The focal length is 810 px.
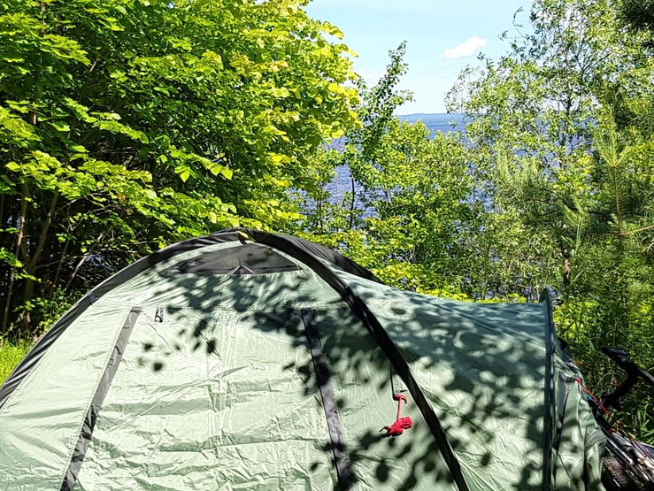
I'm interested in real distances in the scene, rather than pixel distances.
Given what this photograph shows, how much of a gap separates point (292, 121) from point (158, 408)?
254 inches

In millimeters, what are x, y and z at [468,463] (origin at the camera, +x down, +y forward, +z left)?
(962, 3695, -618)

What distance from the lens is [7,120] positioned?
6.74 metres

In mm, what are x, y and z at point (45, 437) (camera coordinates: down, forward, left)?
(915, 3809, 1347)

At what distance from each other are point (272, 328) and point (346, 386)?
0.46m

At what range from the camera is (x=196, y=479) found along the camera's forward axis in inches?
147

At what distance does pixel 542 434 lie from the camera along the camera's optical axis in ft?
12.2

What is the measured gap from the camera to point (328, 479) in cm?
372

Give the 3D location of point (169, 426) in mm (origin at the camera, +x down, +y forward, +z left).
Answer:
(859, 3835, 754)

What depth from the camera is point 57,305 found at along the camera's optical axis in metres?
8.63

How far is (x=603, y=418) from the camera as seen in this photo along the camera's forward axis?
15.2 ft

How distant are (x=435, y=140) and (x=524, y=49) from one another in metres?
4.68

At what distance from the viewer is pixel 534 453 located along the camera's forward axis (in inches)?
146

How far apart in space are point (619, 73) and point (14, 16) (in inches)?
568

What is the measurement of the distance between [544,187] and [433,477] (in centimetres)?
457

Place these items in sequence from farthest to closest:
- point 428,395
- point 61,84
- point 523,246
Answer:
point 523,246 > point 61,84 > point 428,395

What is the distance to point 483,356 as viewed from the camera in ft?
12.9

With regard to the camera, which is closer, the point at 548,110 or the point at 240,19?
the point at 240,19

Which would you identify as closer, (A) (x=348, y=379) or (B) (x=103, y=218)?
(A) (x=348, y=379)

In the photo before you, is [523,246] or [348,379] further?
[523,246]

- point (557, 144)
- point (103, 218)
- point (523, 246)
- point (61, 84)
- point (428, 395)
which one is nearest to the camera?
point (428, 395)

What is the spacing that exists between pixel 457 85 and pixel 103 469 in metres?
21.7

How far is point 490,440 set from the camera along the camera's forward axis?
147 inches
